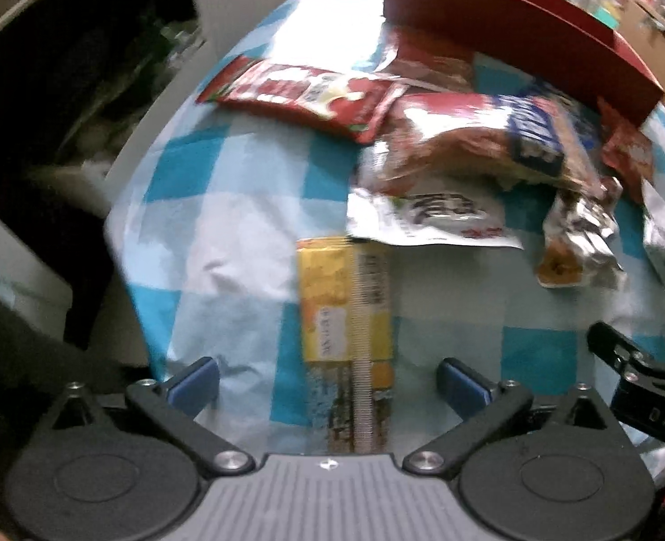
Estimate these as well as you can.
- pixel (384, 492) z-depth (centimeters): 5
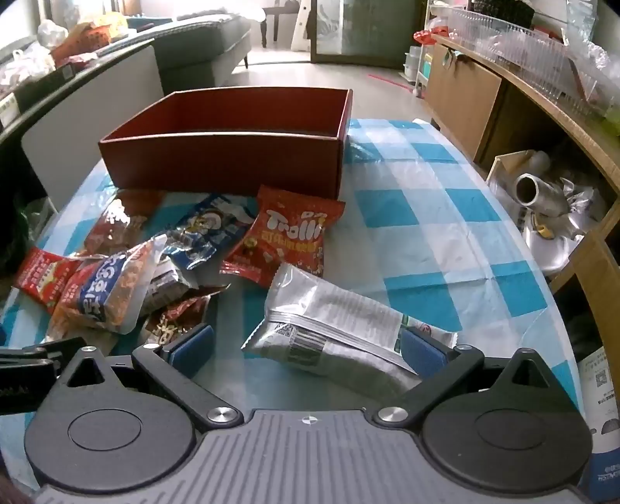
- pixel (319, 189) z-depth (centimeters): 26
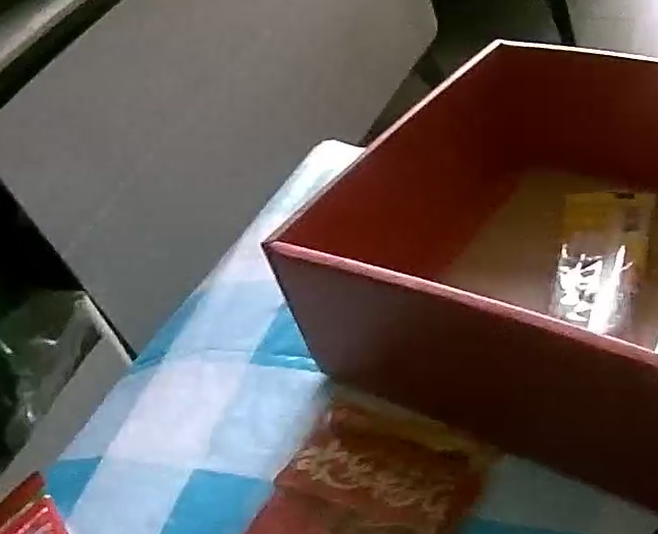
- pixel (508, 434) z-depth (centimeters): 25
